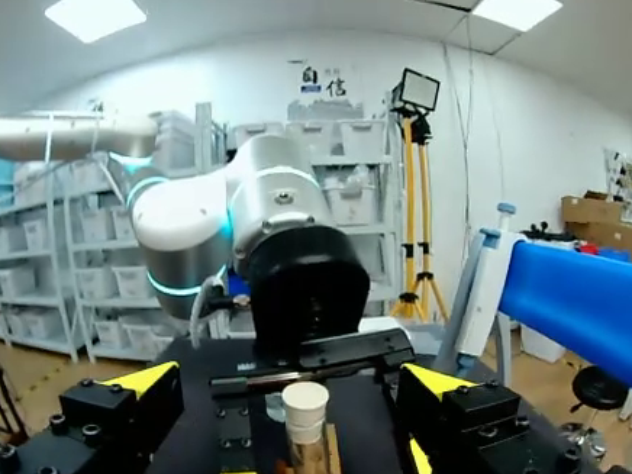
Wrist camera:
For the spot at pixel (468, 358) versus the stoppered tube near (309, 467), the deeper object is the spot at pixel (468, 358).
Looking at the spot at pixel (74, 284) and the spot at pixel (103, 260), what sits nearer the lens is the spot at pixel (74, 284).
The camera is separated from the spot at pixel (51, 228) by 1.69 m.
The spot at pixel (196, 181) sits 0.31 m from the camera.
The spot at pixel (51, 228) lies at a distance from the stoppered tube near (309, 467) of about 2.56 m.
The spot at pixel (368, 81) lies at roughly 2.30 m from the camera.
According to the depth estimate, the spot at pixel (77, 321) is 1.97 m from the camera.
